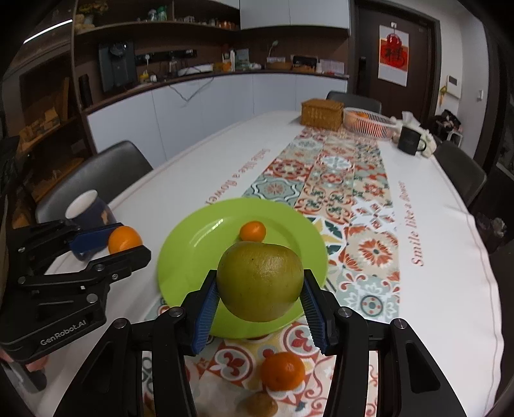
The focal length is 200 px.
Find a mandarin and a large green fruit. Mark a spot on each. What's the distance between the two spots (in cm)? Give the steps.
Mandarin: pixel (282, 370), depth ≈ 12.9 cm
Large green fruit: pixel (260, 281), depth ≈ 8.8 cm
Offset across the image ≈ 9.9 cm
Depth offset = 12.9 - 8.8 = 4.1 cm
Total distance = √(offset across the image² + depth offset²) = √(9.9² + 4.1²) = 10.7 cm
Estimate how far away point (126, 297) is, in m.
0.212
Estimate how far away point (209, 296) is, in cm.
8.6
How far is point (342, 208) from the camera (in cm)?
33.3
